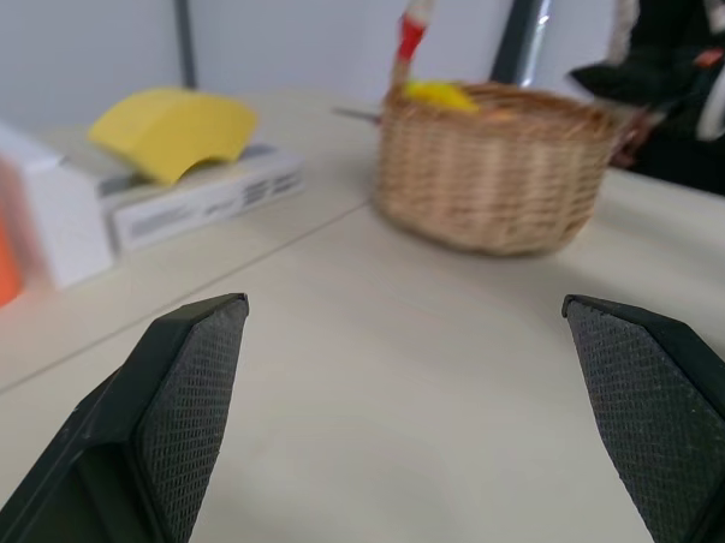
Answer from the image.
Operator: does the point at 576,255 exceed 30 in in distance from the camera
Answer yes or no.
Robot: no
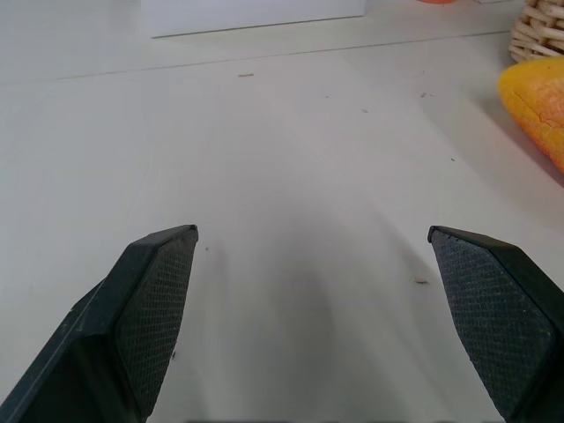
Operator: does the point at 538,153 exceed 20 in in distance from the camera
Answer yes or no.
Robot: no
